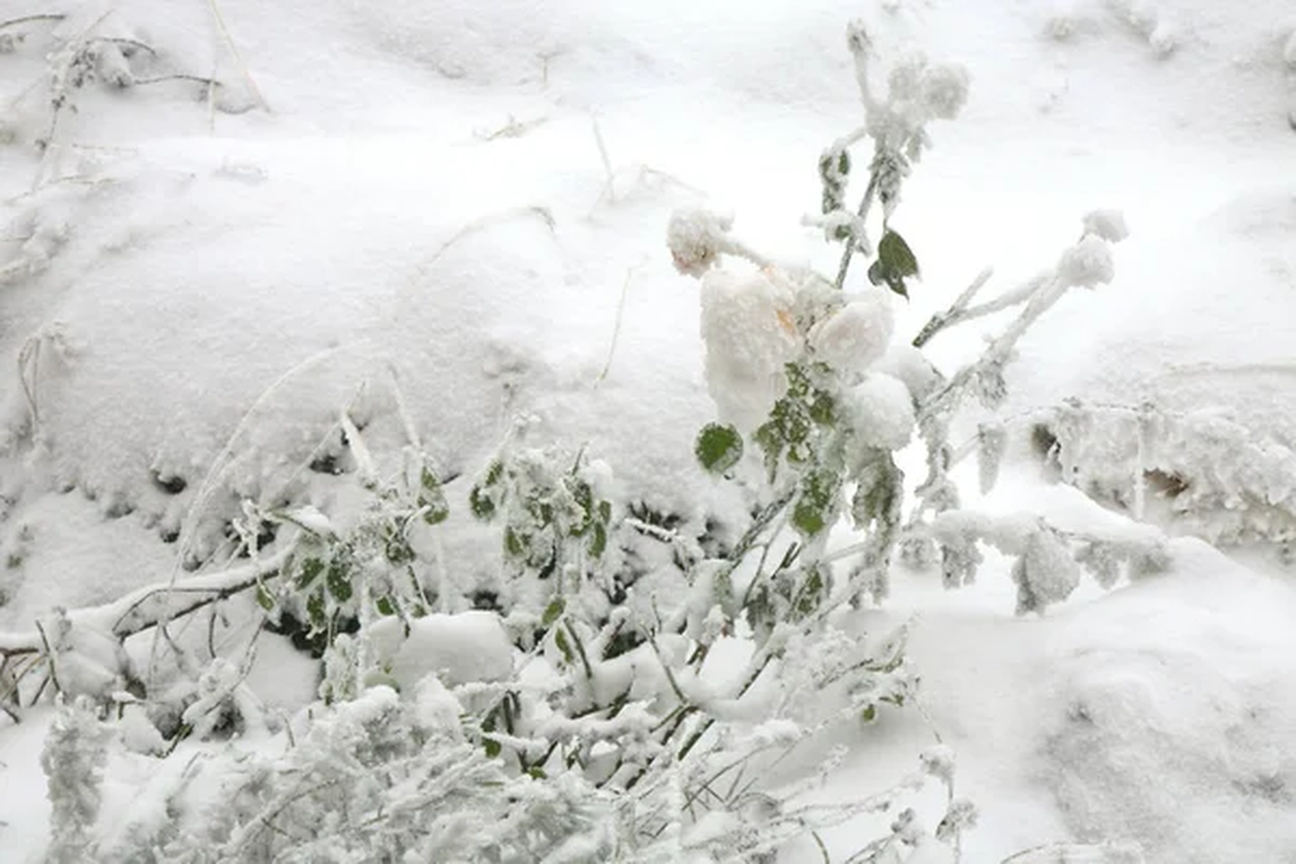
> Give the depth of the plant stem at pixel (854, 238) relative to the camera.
It's 0.806 metres away.
